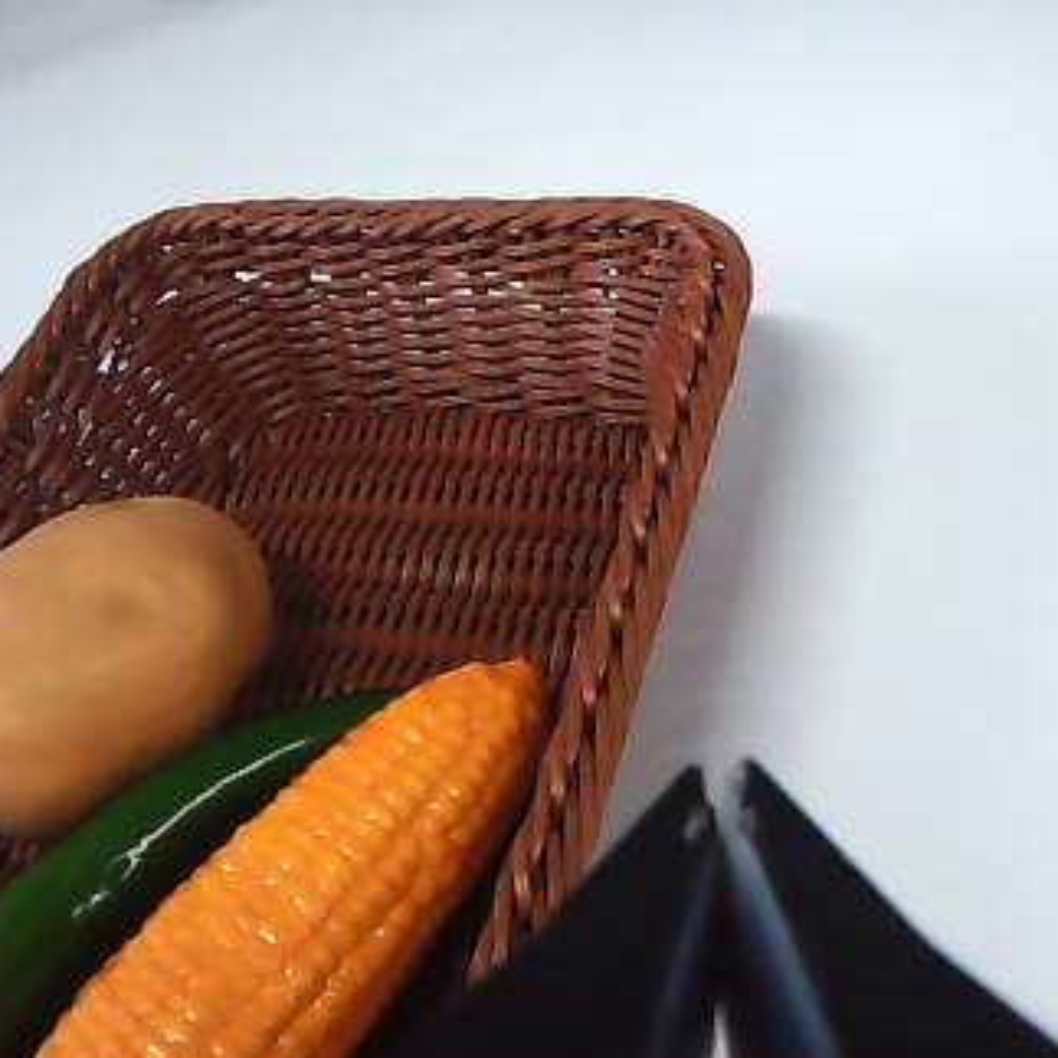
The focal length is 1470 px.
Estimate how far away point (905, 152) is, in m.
0.493
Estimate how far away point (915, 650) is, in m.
0.364
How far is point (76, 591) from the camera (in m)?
0.323
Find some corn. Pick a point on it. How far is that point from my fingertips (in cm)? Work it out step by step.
Where the fingertips would meet: at (735, 874), depth ≈ 12.3 cm
Corn: at (263, 967), depth ≈ 27.0 cm
Forward = object depth - fingertip depth = 27.0 - 12.3 = 14.7 cm
Right of the fingertips ≈ -8.5 cm
Down from the fingertips ≈ 5.2 cm
Straight-line distance = √(forward² + right² + down²) = √(14.7² + (-8.5)² + 5.2²) = 17.8 cm
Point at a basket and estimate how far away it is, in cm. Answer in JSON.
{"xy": [447, 401], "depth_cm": 42.9}
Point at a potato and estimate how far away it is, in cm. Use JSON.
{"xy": [96, 640], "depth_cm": 31.9}
